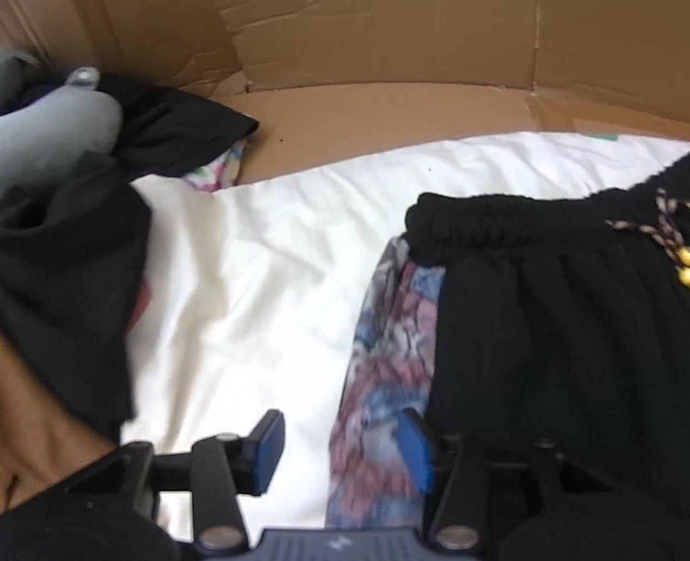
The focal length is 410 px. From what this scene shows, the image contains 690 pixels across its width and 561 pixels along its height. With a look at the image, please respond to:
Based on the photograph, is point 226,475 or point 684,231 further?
point 684,231

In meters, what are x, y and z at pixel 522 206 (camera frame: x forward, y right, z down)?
(0.211, 0.100, -0.043)

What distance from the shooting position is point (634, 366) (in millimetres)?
158

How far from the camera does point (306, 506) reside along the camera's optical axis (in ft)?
0.597

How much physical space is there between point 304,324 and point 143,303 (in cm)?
10.4

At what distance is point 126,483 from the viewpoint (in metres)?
0.066

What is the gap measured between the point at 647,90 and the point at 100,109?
484 mm

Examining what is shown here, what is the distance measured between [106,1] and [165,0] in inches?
2.26

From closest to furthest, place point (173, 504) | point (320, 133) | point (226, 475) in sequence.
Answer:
point (226, 475) → point (173, 504) → point (320, 133)

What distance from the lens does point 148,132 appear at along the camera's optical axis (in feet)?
0.996

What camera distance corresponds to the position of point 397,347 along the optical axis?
0.651ft

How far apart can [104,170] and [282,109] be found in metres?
0.192

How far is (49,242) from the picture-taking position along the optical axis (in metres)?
0.180

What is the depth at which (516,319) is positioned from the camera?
0.579 ft

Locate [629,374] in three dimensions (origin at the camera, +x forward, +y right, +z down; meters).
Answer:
(0.157, 0.138, 0.043)

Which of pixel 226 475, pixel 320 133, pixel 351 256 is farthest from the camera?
pixel 320 133

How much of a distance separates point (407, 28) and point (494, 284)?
0.216 metres

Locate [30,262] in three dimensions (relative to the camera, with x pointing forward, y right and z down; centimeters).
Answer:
(17.8, -17.7, -1.4)

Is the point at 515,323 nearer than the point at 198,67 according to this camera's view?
Yes

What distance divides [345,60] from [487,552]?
1.108 feet

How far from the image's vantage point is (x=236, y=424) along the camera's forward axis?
0.193 meters

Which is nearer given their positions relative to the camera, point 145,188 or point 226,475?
point 226,475

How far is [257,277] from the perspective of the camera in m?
0.238
